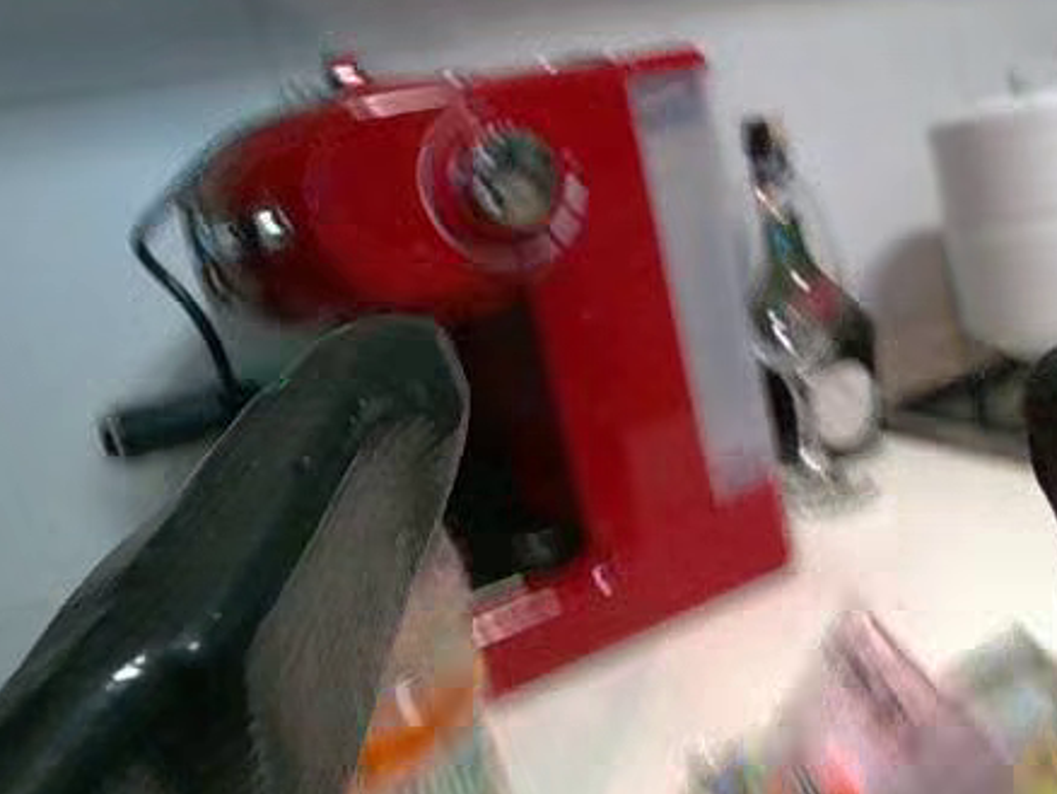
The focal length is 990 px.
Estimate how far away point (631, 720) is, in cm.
40.9
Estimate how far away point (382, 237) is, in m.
0.41
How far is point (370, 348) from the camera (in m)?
0.08
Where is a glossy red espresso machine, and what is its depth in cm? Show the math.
Location: (539, 208)
Edges: (434, 79), (540, 671)
Size in pixels = √((540 - 434)² + (671 - 79)²) = 601 px
Physical size ≈ 26.9 cm
Distance from the camera = focal length · physical size / size in pixels = 990 · 26.9 / 601 = 44.3 cm
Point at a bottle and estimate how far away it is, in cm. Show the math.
Location: (807, 317)
Edges: (776, 130), (838, 454)
Size in pixels = √((838 - 776)² + (454 - 130)²) = 330 px
Physical size ≈ 22.1 cm
Distance from the camera = focal length · physical size / size in pixels = 990 · 22.1 / 330 = 66.3 cm
